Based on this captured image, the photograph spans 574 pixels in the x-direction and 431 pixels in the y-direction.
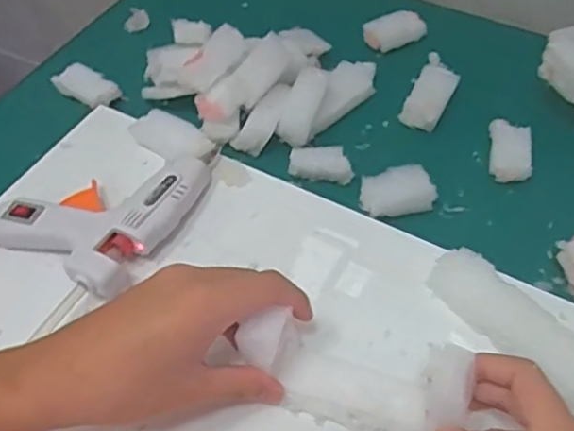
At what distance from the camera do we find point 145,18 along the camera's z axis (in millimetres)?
619

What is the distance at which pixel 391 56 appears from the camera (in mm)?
572

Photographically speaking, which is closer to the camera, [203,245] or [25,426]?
[25,426]

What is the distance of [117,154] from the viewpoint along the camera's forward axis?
0.500m

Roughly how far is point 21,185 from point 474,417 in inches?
13.98

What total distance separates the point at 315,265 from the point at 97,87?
25.4cm

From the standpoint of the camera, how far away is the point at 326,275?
43.4 centimetres

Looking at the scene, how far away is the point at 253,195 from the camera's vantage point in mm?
470

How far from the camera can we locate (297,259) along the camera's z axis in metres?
0.443

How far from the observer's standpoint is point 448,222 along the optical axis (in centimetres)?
45.8

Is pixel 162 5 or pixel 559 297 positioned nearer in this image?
pixel 559 297

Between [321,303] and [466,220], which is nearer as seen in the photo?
[321,303]

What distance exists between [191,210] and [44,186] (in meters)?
0.115

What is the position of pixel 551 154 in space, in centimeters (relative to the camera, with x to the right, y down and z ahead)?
(20.6, -4.7, 49.1)

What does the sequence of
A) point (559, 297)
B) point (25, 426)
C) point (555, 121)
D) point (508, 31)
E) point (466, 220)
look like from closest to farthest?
1. point (25, 426)
2. point (559, 297)
3. point (466, 220)
4. point (555, 121)
5. point (508, 31)

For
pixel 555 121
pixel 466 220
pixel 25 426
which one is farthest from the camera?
pixel 555 121

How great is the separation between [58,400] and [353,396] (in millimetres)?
158

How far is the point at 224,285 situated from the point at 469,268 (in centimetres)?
17.1

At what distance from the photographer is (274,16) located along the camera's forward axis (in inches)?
24.73

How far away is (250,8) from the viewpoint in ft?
2.076

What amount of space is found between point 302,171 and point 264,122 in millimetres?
50

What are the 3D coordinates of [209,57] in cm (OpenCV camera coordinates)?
(-6.0, -12.3, 50.4)

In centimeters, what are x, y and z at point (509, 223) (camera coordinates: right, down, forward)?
(16.1, 0.6, 45.7)
